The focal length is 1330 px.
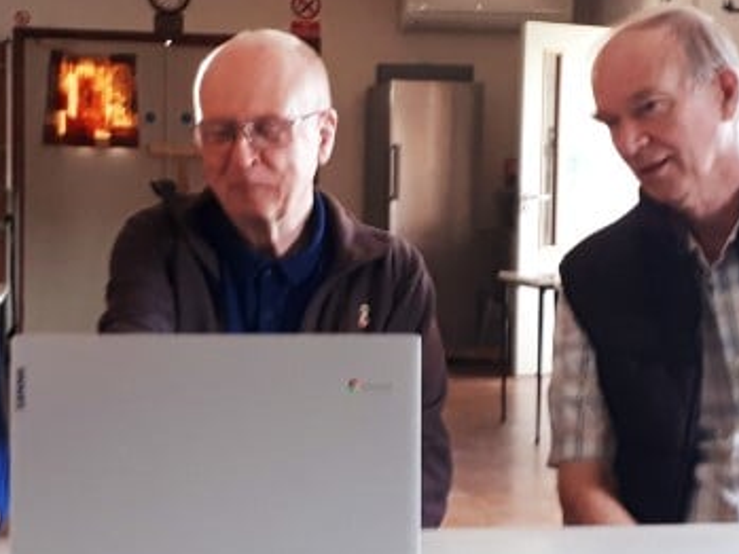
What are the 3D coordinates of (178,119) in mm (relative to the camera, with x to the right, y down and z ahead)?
(-1110, -920, 7726)

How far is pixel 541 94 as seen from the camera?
7.01 m

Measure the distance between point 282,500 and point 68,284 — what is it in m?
7.13

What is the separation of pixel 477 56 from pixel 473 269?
128cm

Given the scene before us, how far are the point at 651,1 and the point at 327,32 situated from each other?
1.89 metres

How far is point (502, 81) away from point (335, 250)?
665 centimetres

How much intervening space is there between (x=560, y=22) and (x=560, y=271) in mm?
6361

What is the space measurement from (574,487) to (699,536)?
1.82 feet

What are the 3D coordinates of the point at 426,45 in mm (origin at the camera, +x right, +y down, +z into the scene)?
(339, -1387, 8042)

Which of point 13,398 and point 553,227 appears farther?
point 553,227

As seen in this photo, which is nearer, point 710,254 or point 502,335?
point 710,254

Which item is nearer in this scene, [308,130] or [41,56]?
[308,130]

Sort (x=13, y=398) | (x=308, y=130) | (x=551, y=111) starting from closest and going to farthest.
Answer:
(x=13, y=398)
(x=308, y=130)
(x=551, y=111)

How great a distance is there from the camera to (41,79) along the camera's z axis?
7.54 metres

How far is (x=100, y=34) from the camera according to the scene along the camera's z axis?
7.61 metres

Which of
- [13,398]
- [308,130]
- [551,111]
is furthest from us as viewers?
[551,111]

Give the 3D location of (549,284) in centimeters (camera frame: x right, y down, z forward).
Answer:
(72, 3, 545)

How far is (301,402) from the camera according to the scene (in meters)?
0.86

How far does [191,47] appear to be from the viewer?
7.74 metres

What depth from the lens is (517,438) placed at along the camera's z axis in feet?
18.1

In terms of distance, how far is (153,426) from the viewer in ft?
2.77

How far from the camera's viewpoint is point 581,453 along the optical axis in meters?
1.73

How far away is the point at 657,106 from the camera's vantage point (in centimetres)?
165
